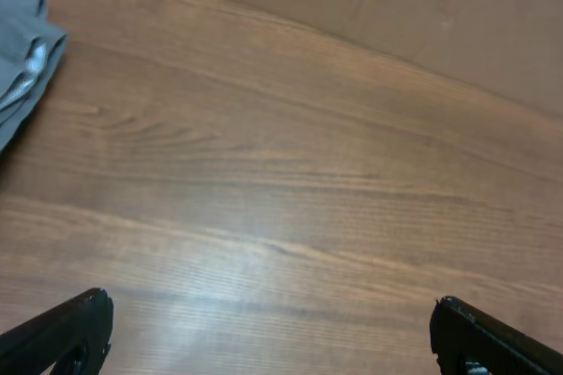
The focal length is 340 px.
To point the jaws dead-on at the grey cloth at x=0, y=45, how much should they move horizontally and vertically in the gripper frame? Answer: Left 241 mm, up 56 mm.
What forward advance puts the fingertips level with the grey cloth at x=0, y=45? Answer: Approximately 249 mm.
